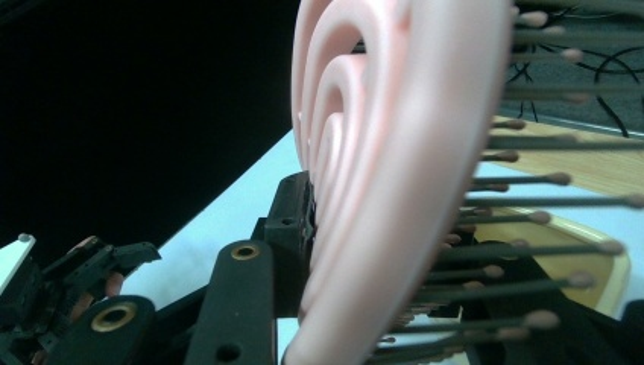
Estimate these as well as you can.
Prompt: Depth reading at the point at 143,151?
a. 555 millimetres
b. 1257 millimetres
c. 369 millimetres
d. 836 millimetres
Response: d

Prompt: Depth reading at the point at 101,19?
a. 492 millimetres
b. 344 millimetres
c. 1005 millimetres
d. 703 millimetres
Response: d

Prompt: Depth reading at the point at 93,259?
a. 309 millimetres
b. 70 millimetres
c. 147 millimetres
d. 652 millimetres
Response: a

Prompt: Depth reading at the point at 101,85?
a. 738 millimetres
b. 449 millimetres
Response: a

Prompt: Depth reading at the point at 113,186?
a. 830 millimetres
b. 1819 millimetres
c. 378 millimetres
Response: a

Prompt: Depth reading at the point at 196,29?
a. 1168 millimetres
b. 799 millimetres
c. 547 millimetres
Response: b

